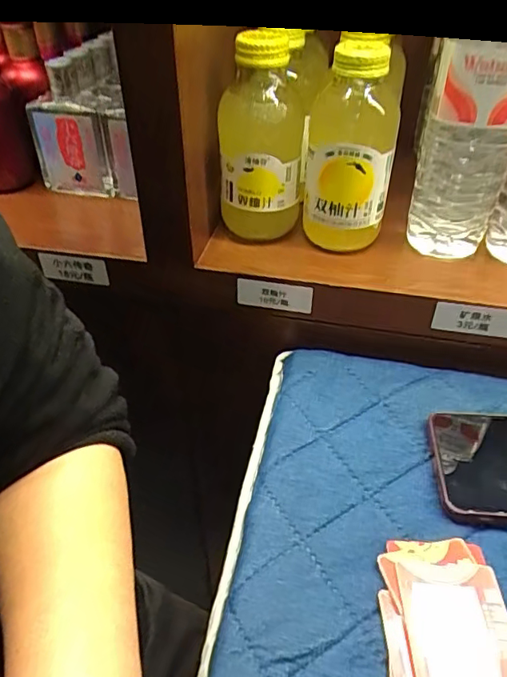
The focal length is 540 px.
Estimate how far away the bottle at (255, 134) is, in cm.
41.6
